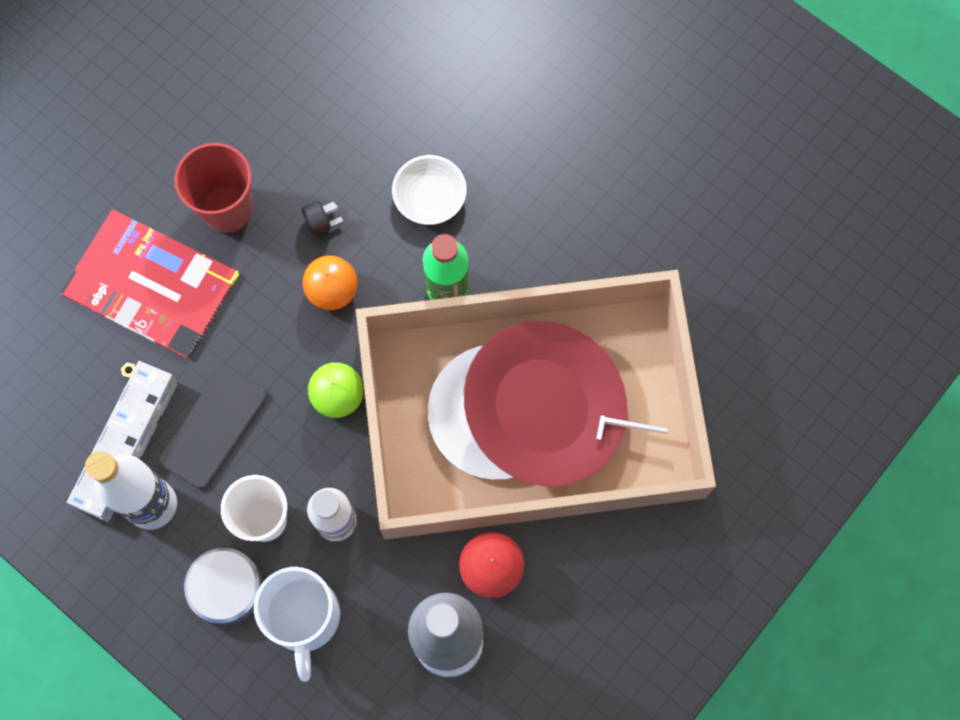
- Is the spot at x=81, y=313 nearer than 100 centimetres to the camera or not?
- No
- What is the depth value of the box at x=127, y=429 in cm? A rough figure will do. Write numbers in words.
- One hundred sixty-five centimetres
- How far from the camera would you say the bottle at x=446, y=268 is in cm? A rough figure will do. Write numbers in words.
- One hundred sixty-two centimetres
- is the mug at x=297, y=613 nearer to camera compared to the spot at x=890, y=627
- Yes
